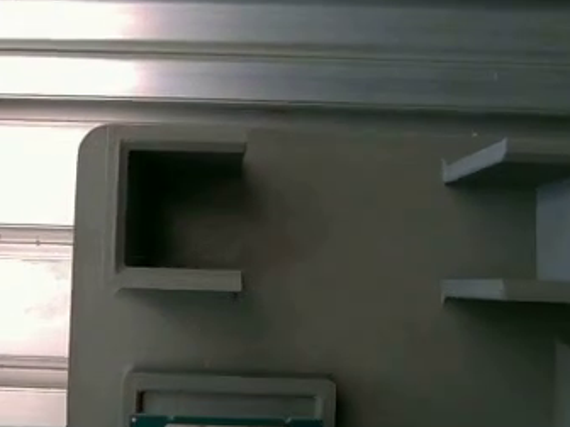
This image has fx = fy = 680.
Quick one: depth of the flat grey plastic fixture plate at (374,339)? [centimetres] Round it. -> 20 cm
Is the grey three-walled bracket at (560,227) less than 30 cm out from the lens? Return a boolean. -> true
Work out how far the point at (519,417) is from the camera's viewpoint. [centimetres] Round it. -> 20 cm
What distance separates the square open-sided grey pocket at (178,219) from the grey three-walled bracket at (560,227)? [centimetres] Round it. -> 11 cm
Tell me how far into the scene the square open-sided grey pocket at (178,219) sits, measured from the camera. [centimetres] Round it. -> 20 cm
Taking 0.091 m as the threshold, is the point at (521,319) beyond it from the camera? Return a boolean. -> true
